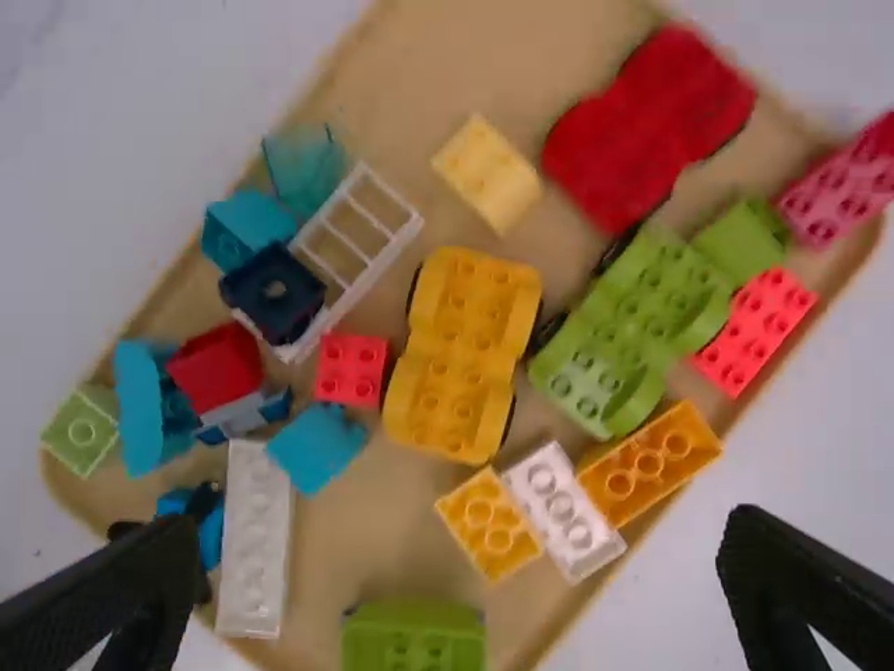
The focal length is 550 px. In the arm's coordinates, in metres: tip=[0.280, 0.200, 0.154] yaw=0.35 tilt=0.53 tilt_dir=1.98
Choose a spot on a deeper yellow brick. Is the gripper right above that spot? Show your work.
Deeper yellow brick: at (488, 523)
Where the gripper would land: (473, 440)
Error right in the image ≈ 0.007 m
Error up in the image ≈ -0.040 m
Image right, in the arm's axes = (cos(yaw), sin(yaw)) = (cos(0.35), sin(0.35)) = (0.939, 0.343)
Image up, in the arm's axes = (-sin(yaw), cos(yaw)) = (-0.343, 0.939)
Move = error right × image right + error up × image up = 0.007 × (0.939, 0.343) + (-0.040) × (-0.343, 0.939) = (0.020, -0.035) m
Goal = tip + move = (0.280, 0.200) + (0.020, -0.035) = (0.300, 0.165) m
Length of the move = √(0.020² + (-0.035)²) = 0.040 m
Lined up (within 0.02 m)? 0.040 ≥ 0.02, so no
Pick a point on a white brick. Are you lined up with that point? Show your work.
White brick: at (563, 512)
Where the gripper would land: (473, 440)
Error right in the image ≈ 0.044 m
Error up in the image ≈ -0.036 m
Image right, in the arm's axes = (cos(yaw), sin(yaw)) = (cos(0.35), sin(0.35)) = (0.939, 0.343)
Image up, in the arm's axes = (-sin(yaw), cos(yaw)) = (-0.343, 0.939)
Move = error right × image right + error up × image up = 0.044 × (0.939, 0.343) + (-0.036) × (-0.343, 0.939) = (0.054, -0.019) m
Goal = tip + move = (0.280, 0.200) + (0.054, -0.019) = (0.334, 0.181) m
Length of the move = √(0.054² + (-0.019)²) = 0.057 m
Lined up (within 0.02 m)? 0.057 ≥ 0.02, so no
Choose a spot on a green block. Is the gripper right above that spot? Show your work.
Green block: at (412, 636)
Where the gripper would land: (473, 440)
Error right in the image ≈ -0.026 m
Error up in the image ≈ -0.082 m
Image right, in the arm's axes = (cos(yaw), sin(yaw)) = (cos(0.35), sin(0.35)) = (0.939, 0.343)
Image up, in the arm's axes = (-sin(yaw), cos(yaw)) = (-0.343, 0.939)
Move = error right × image right + error up × image up = -0.026 × (0.939, 0.343) + (-0.082) × (-0.343, 0.939) = (0.004, -0.086) m
Goal = tip + move = (0.280, 0.200) + (0.004, -0.086) = (0.284, 0.114) m
Length of the move = √(0.004² + (-0.086)²) = 0.086 m
Lined up (within 0.02 m)? 0.086 ≥ 0.02, so no
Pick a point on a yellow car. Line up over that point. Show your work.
Yellow car: at (468, 308)
Where the gripper would land: (473, 440)
Error right in the image ≈ -0.001 m
Error up in the image ≈ 0.061 m
Image right, in the arm's axes = (cos(yaw), sin(yaw)) = (cos(0.35), sin(0.35)) = (0.939, 0.343)
Image up, in the arm's axes = (-sin(yaw), cos(yaw)) = (-0.343, 0.939)
Move = error right × image right + error up × image up = -0.001 × (0.939, 0.343) + 0.061 × (-0.343, 0.939) = (-0.022, 0.057) m
Goal = tip + move = (0.280, 0.200) + (-0.022, 0.057) = (0.258, 0.257) m
Length of the move = √((-0.022)² + 0.057²) = 0.061 m
Already lined up (within 0.02 m)? 0.061 ≥ 0.02, so no
